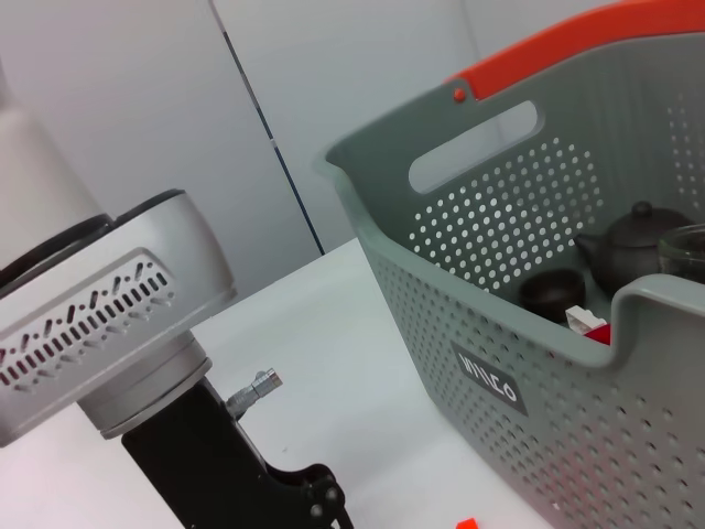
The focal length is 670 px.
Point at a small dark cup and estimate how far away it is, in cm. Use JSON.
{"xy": [551, 294], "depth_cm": 50.5}
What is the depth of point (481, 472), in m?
0.405
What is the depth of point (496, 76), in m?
0.470
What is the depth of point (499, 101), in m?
0.475
